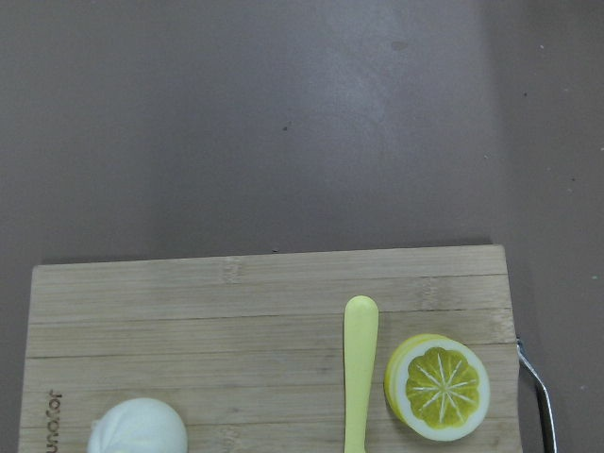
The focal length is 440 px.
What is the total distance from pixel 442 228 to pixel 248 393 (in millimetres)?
176

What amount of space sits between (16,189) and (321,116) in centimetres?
24.5

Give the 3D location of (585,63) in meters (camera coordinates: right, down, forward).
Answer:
(0.219, -0.125, 0.337)

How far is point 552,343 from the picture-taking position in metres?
0.297

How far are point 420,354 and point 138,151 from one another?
10.00 inches

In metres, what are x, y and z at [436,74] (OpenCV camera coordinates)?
(0.104, -0.118, 0.342)

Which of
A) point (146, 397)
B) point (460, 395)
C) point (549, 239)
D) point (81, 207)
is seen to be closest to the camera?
point (460, 395)

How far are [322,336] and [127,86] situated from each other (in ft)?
0.821

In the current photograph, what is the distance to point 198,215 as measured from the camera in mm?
328

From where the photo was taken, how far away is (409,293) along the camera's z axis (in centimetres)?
29.2

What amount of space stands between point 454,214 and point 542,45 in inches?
6.14

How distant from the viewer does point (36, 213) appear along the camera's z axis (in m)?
0.335

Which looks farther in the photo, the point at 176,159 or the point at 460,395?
the point at 176,159

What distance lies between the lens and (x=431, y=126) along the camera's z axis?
333mm

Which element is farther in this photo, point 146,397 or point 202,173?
point 202,173

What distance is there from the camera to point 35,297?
30.6 centimetres

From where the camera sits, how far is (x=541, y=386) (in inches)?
11.32

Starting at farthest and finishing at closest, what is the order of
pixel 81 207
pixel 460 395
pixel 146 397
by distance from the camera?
1. pixel 81 207
2. pixel 146 397
3. pixel 460 395

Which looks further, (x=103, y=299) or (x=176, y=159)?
(x=176, y=159)

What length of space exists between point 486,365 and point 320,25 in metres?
0.283

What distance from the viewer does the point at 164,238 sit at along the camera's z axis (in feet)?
1.069

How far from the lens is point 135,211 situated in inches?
13.05

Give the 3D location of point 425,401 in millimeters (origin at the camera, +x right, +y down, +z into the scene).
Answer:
(74, 106, 263)
